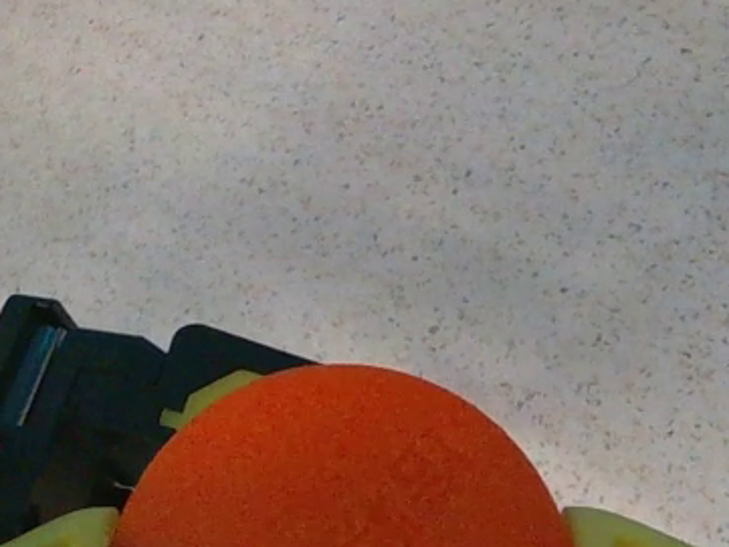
the spot at pixel column 598, row 465 camera distance: 33.6 centimeters
the spot at pixel column 344, row 150 z-depth: 43.6 centimeters
more distant of the spot at pixel column 83, row 277 / the spot at pixel column 150, row 348: The spot at pixel column 83, row 277
the spot at pixel column 211, row 31 depth: 50.3 centimeters
the spot at pixel column 665, row 43 distance from viewpoint: 39.8 centimeters
dist the spot at pixel column 211, row 31 to the spot at pixel column 344, row 150: 14.1 centimeters
point-to-point distance the spot at pixel column 83, row 277–the spot at pixel column 150, row 348: 33.8 centimeters
viewer distance to the spot at pixel column 17, row 404: 14.5 centimeters
